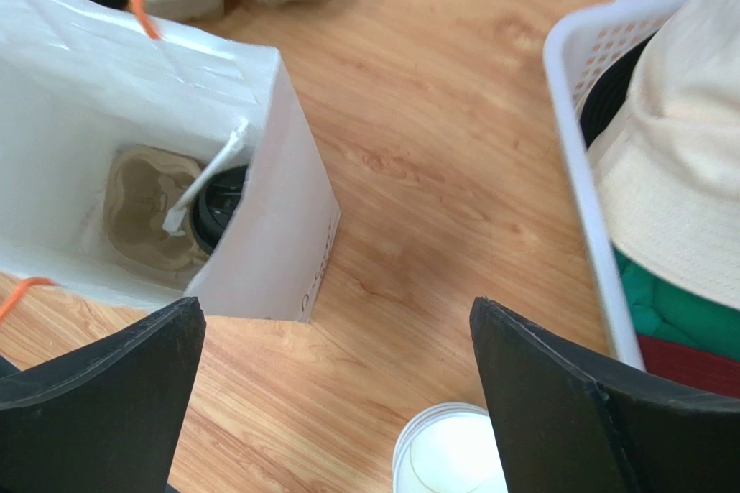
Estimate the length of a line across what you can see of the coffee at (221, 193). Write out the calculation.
Actual span ≈ 6.4 cm
Edge pixels: (196, 241), (236, 167)
Span in the image = √((236 − 196)² + (241 − 167)²) = 84 px
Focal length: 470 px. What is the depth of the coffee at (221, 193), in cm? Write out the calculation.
Depth = focal length × actual span / span in the image = 470 × 6.4 / 84 = 35.8 cm
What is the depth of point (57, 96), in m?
0.340
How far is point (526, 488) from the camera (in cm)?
10.5
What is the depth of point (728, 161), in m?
0.266
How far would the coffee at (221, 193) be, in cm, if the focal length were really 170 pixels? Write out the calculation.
Depth = focal length × actual span / span in the image = 170 × 6.4 / 84 = 13.0 cm
